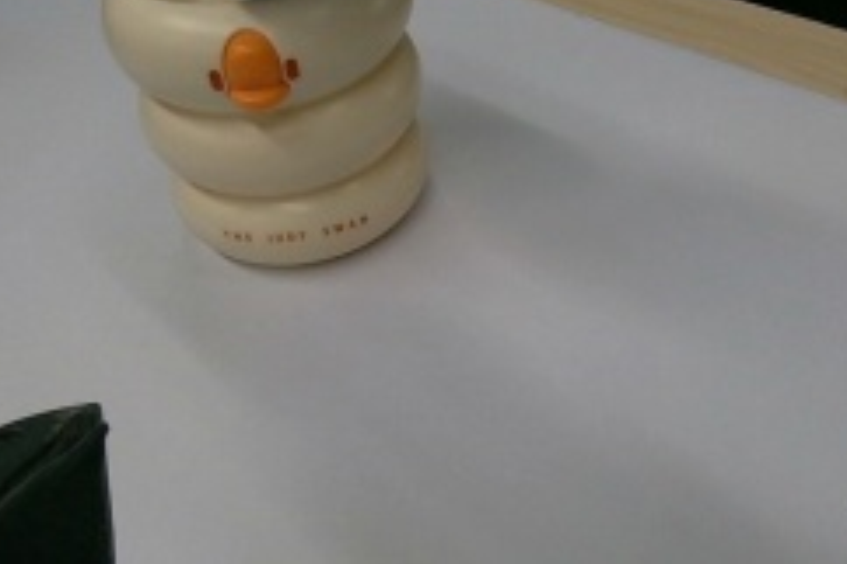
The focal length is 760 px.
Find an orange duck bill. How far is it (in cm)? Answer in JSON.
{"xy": [253, 68], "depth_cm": 21.9}
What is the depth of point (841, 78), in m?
0.37
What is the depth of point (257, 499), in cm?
22.8
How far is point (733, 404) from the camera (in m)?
0.23
